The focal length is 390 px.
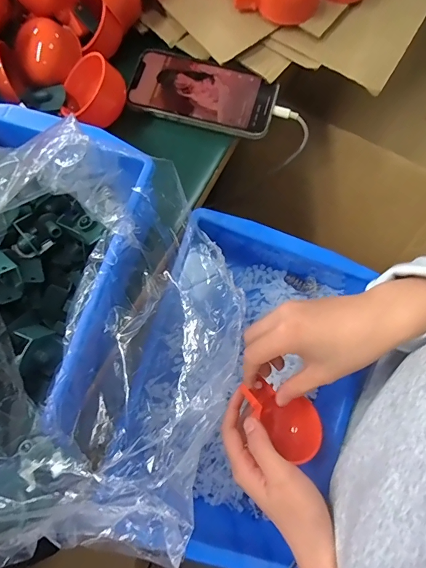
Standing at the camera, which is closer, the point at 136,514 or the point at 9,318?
the point at 136,514

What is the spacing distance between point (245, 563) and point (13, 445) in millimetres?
246

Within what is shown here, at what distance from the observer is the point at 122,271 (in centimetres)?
27.1

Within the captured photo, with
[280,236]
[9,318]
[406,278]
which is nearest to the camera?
[9,318]

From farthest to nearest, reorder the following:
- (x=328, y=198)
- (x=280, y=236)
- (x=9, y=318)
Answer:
1. (x=328, y=198)
2. (x=280, y=236)
3. (x=9, y=318)

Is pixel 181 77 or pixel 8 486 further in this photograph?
pixel 181 77

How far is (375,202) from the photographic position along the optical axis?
1.638 feet

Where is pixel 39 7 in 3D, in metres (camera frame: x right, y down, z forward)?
(-0.163, -0.260, 0.366)

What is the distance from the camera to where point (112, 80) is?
0.362 m

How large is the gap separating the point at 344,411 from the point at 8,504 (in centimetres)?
29.1

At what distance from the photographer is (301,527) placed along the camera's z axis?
29.5 centimetres

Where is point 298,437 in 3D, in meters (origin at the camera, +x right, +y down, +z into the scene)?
(0.079, 0.141, 0.357)

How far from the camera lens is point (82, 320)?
0.259 m

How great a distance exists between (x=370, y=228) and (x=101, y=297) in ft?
1.270

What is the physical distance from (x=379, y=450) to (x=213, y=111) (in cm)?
33.0

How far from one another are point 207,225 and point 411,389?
0.219 m

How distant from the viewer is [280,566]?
349 millimetres

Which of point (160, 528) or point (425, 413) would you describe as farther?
point (425, 413)

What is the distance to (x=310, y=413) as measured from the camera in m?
0.359

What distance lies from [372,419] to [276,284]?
0.189m

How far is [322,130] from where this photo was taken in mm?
482

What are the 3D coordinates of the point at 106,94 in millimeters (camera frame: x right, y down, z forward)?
(-98, -174, 358)

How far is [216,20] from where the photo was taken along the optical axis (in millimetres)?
395
